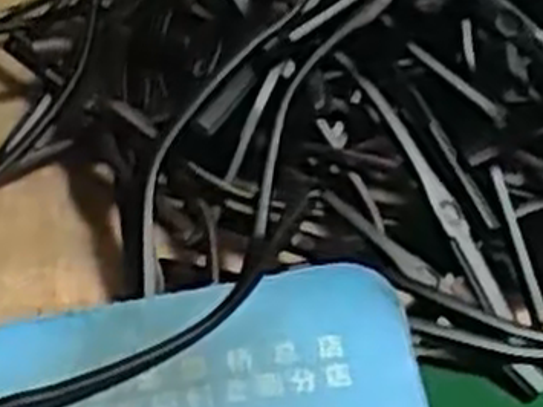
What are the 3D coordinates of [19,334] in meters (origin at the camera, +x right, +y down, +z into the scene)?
(-0.063, 0.033, 0.287)

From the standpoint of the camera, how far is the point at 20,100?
366 mm

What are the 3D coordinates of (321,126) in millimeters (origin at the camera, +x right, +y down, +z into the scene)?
(14, -21, 329)

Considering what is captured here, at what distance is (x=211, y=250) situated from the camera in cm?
32.0

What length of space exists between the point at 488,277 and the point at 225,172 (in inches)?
2.96

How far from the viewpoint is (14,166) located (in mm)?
343

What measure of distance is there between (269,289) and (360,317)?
24 millimetres

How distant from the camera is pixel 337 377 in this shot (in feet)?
0.961

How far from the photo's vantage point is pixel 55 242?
0.330m

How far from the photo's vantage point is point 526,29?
31.9cm

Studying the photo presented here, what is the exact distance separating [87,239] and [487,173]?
4.39 inches

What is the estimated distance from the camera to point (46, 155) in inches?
13.74

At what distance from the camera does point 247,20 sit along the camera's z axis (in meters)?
0.336

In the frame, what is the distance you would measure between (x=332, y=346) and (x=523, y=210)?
7.1 centimetres

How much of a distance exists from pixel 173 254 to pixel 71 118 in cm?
6.3

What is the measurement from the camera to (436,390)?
0.996 ft

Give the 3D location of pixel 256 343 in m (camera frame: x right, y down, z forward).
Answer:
(-0.004, 0.035, 0.295)
